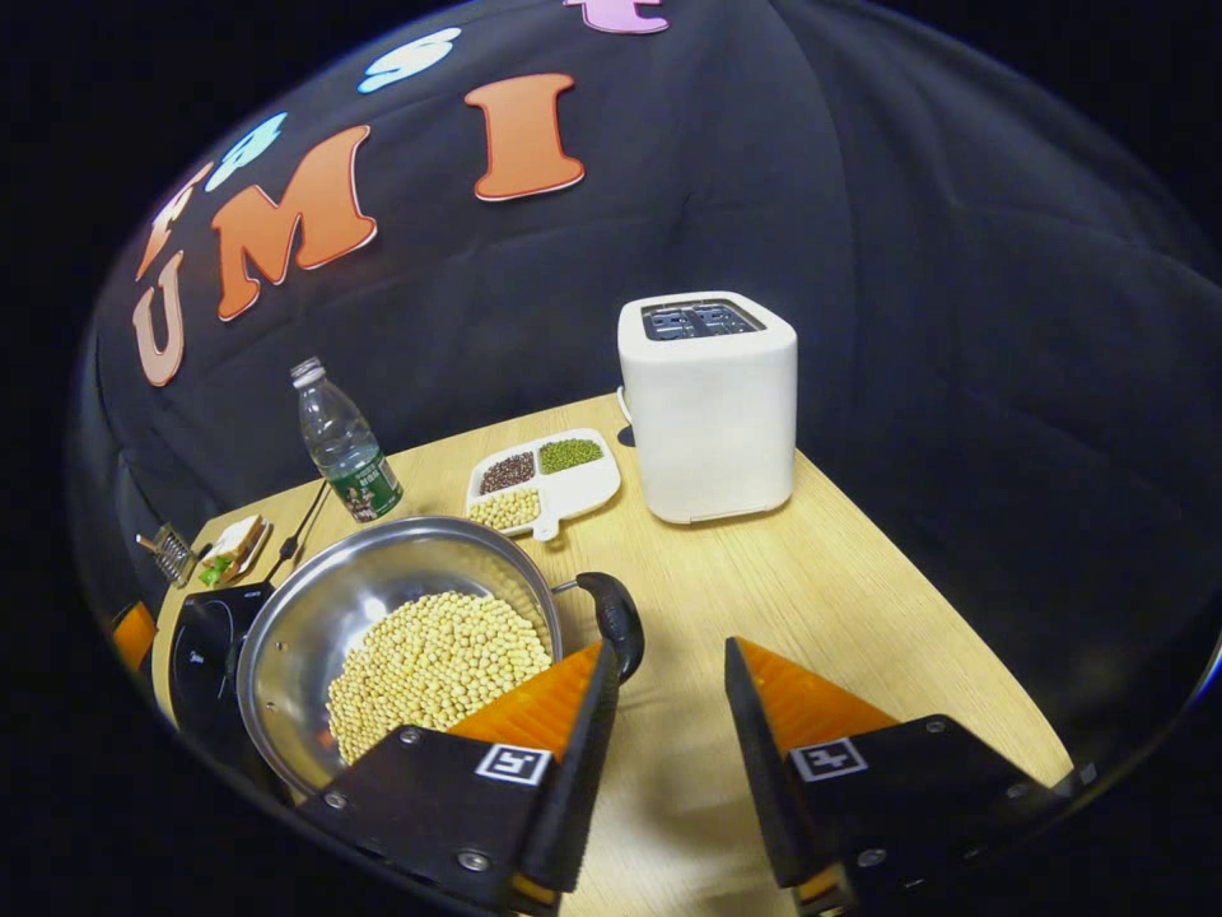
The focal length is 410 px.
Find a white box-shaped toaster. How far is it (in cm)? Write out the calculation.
Location: (714, 406)
Opposite edges: (627, 411), (797, 403)
Size in the image = √((797 - 627)² + (411 - 403)²) = 170 px
Actual size ≈ 11.2 cm
Distance from the camera = focal length × actual size / size in the image = 410 × 11.2 / 170 = 27.0 cm
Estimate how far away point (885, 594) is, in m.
0.223
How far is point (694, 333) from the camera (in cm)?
26.2
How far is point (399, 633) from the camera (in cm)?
22.5
